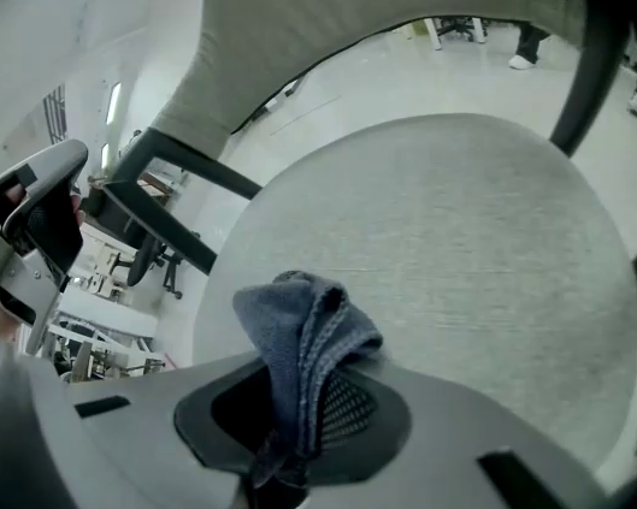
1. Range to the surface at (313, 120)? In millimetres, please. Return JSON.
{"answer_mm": 1447}
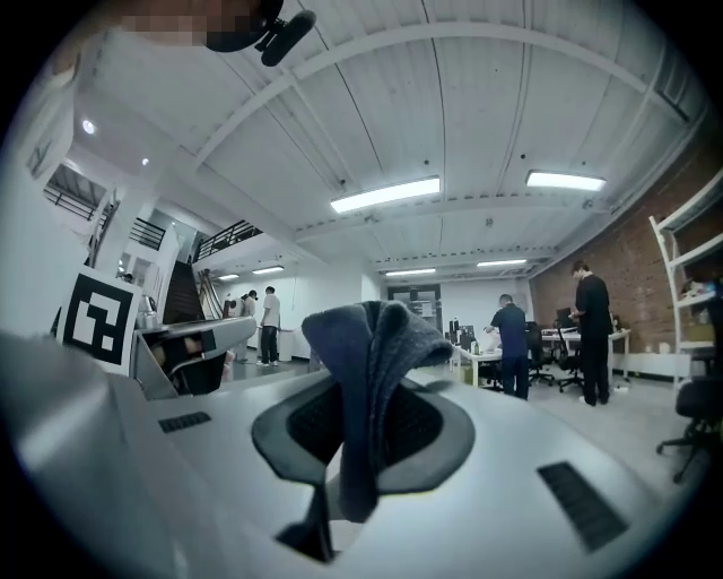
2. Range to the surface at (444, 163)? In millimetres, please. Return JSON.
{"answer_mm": 1579}
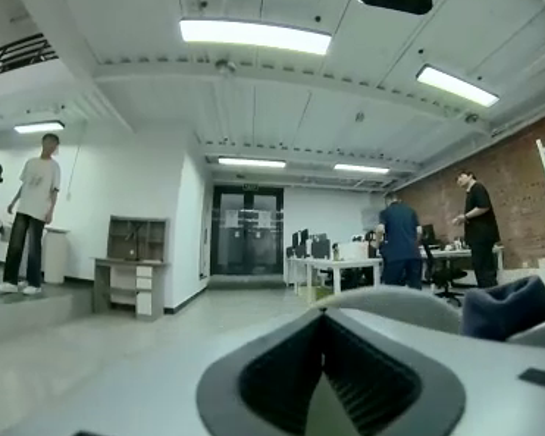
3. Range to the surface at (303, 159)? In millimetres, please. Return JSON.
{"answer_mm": 4230}
